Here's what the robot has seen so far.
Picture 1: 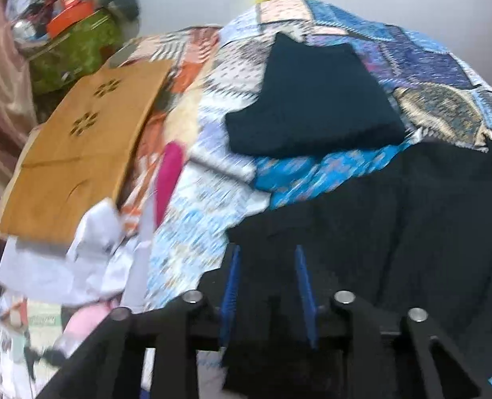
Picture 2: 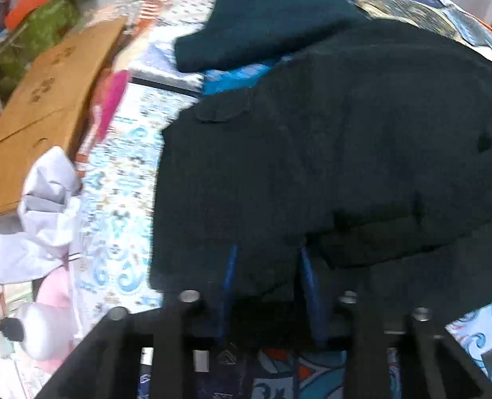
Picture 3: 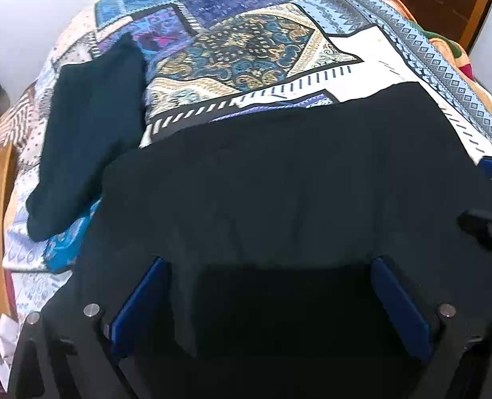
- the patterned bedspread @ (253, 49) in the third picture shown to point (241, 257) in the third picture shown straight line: 0.236 meters.
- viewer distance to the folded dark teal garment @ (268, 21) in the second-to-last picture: 0.255 meters.
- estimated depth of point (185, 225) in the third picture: 0.130 meters.
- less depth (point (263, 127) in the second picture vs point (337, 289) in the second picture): Point (337, 289) in the second picture.
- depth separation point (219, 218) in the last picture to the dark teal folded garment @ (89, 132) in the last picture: 0.125 meters.
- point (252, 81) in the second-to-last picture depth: 0.255 meters.
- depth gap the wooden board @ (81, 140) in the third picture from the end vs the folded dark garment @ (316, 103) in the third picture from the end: 0.064 meters.
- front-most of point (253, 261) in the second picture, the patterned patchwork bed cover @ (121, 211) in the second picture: Point (253, 261) in the second picture.
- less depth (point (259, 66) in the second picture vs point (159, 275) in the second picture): Point (159, 275) in the second picture.
